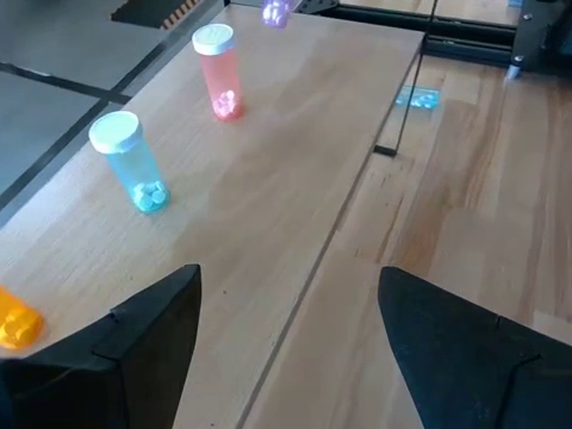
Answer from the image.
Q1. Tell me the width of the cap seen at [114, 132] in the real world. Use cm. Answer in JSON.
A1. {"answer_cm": 2.7}

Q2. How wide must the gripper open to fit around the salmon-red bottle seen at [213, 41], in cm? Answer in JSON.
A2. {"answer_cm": 2.4}

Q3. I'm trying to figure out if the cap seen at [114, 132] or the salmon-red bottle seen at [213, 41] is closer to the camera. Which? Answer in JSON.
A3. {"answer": "cap"}

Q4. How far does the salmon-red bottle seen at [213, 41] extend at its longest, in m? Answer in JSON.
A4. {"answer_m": 0.066}

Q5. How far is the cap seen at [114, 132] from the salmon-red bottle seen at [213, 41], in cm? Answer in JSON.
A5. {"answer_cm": 9.3}

